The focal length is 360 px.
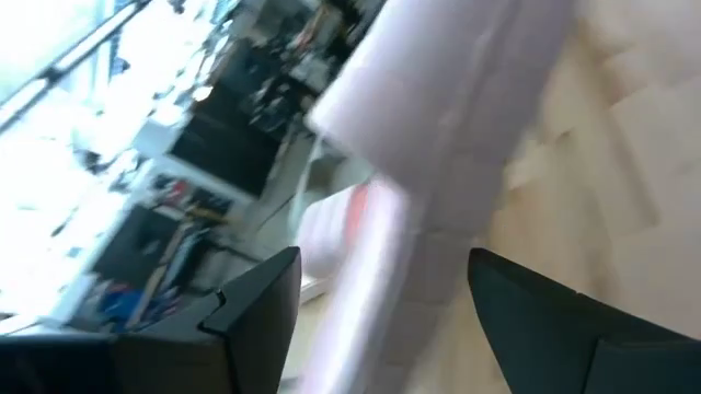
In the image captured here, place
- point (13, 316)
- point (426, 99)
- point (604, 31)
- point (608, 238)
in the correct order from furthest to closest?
1. point (13, 316)
2. point (604, 31)
3. point (608, 238)
4. point (426, 99)

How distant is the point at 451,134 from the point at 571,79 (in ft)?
1.597

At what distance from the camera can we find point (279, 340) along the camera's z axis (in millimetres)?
85

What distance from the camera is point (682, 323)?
0.866ft

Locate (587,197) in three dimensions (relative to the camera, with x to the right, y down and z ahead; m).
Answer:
(0.250, -0.003, 0.376)

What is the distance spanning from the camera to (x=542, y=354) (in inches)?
2.82

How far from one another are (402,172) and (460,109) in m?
0.025

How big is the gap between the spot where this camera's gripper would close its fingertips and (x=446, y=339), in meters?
0.380

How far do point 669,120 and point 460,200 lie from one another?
1.220 feet

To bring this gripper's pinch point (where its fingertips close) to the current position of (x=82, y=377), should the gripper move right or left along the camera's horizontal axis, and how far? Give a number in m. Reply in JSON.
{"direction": "left", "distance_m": 0.038}

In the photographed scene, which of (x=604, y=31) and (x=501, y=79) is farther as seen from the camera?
(x=604, y=31)

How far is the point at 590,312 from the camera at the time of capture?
66 mm

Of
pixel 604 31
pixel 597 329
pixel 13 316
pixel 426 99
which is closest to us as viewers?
pixel 597 329

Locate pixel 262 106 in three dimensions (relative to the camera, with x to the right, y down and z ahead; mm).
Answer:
(-1159, -1189, 4489)

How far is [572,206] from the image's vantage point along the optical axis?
15.20 inches

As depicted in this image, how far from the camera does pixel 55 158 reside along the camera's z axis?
349.6cm

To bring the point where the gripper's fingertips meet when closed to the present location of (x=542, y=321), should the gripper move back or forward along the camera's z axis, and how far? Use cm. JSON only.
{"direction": "back", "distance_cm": 3.8}

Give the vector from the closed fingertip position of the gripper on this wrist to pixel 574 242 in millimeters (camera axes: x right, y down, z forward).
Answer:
(219, 24, 255)

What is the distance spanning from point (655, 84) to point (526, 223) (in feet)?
0.646

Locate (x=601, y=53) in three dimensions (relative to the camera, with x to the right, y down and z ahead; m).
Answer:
(0.324, -0.192, 0.457)

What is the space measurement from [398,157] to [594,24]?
22.16 inches

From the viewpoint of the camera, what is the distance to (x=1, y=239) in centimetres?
324.7

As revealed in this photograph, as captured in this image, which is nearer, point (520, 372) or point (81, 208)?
point (520, 372)

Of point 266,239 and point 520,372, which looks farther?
point 266,239

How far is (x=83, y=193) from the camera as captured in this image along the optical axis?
3.580m

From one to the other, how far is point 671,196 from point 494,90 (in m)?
0.319

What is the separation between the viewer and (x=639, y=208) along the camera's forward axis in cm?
32.8
